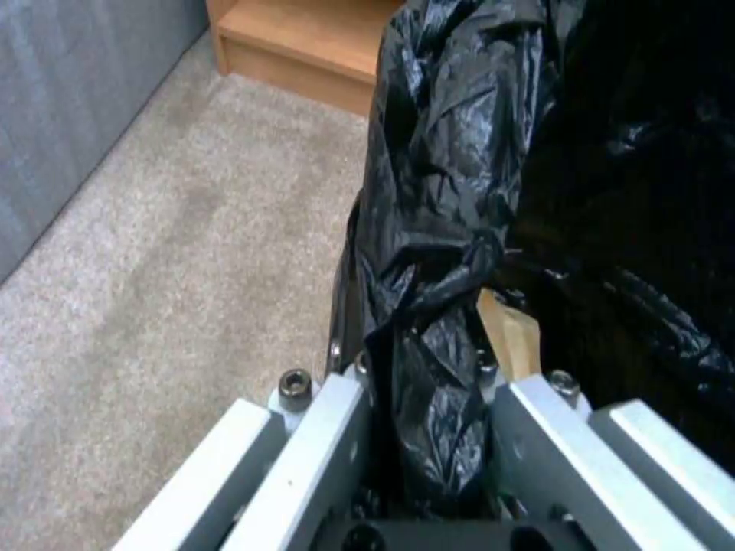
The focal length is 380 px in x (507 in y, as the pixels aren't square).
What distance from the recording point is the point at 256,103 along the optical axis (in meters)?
0.60

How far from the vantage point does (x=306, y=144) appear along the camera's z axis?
1.869 ft

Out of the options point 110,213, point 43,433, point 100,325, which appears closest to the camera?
point 43,433

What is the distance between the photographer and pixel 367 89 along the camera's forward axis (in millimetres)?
573

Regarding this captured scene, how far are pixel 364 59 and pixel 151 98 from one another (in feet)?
1.11

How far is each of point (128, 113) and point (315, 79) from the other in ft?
0.91

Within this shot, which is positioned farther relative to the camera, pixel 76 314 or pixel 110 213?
pixel 110 213

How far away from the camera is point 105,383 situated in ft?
1.26

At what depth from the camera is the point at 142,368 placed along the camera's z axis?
1.290 ft

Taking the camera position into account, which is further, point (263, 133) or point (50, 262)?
point (263, 133)

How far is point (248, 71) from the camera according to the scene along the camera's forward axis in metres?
0.62

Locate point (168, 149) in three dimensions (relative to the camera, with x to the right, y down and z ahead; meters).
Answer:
(-0.288, -0.136, 0.539)

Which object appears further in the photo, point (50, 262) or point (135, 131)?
point (135, 131)

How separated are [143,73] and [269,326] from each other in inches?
14.60

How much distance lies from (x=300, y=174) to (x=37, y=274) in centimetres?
32.7

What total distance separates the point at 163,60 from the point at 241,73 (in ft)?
0.39

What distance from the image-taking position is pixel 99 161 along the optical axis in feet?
1.67

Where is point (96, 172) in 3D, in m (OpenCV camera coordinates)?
(-0.370, -0.105, 0.508)

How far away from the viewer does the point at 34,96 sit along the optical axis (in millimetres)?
406

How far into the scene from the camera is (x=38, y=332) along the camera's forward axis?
40.0cm

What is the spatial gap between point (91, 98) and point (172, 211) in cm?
14.7

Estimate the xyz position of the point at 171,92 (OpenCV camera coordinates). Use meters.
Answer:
(-0.312, -0.218, 0.593)

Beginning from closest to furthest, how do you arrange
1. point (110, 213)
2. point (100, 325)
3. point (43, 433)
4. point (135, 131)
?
1. point (43, 433)
2. point (100, 325)
3. point (110, 213)
4. point (135, 131)
